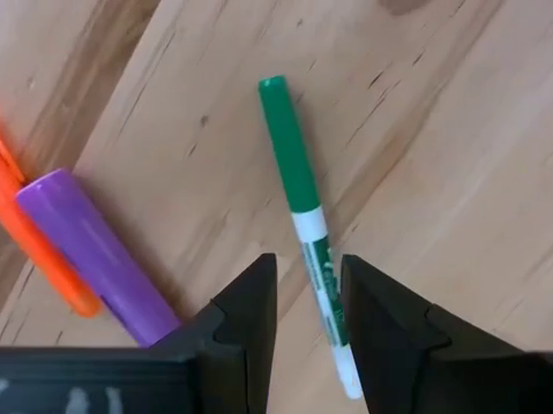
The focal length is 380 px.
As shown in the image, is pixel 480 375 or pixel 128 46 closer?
pixel 480 375

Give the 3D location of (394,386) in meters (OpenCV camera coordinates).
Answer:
(0.022, 0.034, 0.070)

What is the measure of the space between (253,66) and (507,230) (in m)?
0.115

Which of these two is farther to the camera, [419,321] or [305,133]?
[305,133]

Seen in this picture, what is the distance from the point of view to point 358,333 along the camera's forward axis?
88mm

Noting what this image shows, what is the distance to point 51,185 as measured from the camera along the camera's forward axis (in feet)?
0.382

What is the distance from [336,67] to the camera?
124 millimetres

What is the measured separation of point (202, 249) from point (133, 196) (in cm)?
3.1

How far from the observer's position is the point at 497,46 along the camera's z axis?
0.125 meters

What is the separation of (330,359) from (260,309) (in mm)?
102

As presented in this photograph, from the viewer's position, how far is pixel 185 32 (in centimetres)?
11.8

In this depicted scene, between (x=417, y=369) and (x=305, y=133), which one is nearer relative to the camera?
(x=417, y=369)

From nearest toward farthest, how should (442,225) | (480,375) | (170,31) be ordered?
(480,375) < (170,31) < (442,225)

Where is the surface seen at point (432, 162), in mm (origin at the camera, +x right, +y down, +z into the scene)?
(57, -16, 136)

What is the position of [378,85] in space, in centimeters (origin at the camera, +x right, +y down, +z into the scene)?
(3.4, -4.1, 12.7)

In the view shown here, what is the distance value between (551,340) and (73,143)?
8.30 inches

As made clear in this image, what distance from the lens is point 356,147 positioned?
0.132 m

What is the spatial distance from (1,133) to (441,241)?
0.161 meters

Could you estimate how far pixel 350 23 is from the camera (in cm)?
12.0

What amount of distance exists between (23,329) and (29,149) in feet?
0.236

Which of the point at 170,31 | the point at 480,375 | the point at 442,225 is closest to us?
the point at 480,375

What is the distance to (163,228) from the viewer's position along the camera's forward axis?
5.39 inches

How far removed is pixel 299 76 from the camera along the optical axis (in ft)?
0.408
